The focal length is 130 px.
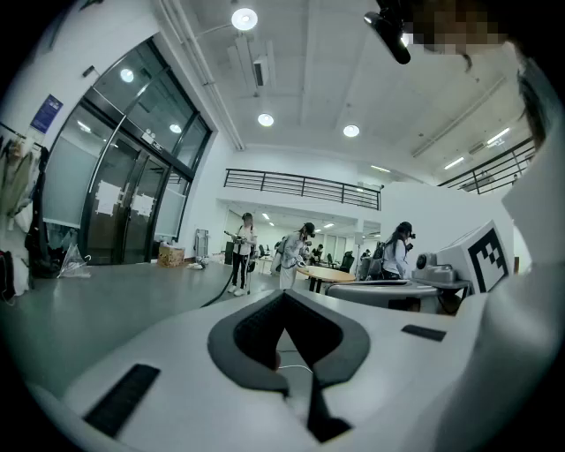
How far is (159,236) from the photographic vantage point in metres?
2.22

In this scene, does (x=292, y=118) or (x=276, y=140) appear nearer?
(x=292, y=118)

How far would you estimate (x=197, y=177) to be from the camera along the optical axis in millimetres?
2830

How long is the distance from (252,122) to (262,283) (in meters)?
4.33

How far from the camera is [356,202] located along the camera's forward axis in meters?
3.29

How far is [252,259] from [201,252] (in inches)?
71.49

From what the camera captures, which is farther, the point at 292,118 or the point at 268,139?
the point at 268,139

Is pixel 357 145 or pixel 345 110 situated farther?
pixel 357 145

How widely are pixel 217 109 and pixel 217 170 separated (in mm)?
1630

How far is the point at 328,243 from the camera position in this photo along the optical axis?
451.1 cm

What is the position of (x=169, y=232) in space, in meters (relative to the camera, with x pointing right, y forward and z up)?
(-2.558, 2.464, -0.182)

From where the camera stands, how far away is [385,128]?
2372mm

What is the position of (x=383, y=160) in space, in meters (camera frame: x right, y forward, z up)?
(2.802, 2.964, 1.792)

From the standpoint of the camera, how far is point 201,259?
9.970 ft

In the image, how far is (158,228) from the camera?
7.193 ft

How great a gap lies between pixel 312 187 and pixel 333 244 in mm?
2248

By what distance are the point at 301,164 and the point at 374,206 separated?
93.00 inches

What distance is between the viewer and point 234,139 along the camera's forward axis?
3.40m

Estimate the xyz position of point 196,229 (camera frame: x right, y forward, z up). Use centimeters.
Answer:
(-215.9, 299.6, -13.5)

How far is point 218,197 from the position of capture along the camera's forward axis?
3596mm

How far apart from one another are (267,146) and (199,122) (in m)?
1.97
